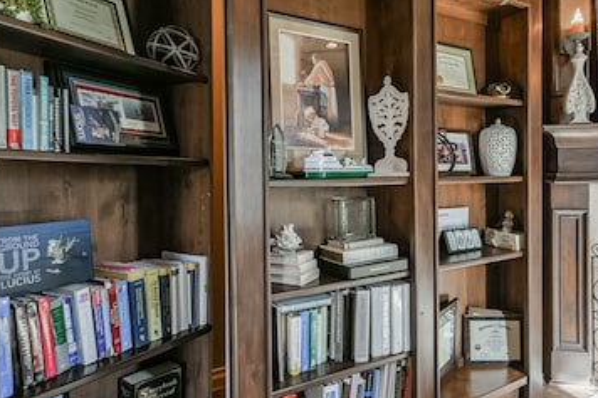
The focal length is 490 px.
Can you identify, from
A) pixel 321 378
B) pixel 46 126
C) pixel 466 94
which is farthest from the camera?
pixel 466 94

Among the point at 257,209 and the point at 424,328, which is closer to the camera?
the point at 257,209

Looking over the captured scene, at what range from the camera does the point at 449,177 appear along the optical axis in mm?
2281

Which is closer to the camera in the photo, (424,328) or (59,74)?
(59,74)

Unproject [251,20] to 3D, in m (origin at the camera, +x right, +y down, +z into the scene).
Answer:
(-0.15, -0.59, 1.62)

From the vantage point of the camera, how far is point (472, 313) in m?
2.63

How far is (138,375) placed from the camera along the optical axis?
6.46 ft

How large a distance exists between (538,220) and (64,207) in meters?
2.16

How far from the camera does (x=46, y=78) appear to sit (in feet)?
5.00

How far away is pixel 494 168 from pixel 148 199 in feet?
5.35

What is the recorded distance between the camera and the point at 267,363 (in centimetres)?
173

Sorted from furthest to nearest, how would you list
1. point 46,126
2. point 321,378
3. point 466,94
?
point 466,94 > point 321,378 > point 46,126

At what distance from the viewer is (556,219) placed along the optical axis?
260 centimetres

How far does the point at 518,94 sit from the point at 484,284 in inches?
42.2

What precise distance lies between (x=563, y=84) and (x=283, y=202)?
166 centimetres

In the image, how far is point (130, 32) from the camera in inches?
73.3

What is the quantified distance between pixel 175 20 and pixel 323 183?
0.89 meters

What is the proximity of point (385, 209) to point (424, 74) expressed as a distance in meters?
0.60

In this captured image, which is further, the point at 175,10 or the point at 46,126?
the point at 175,10

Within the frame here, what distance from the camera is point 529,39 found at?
2345mm

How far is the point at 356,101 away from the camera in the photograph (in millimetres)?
2148

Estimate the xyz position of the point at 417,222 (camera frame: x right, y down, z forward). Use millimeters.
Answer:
(500, 95, 2020)

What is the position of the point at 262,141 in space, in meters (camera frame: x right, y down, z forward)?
(-0.11, -0.20, 1.67)
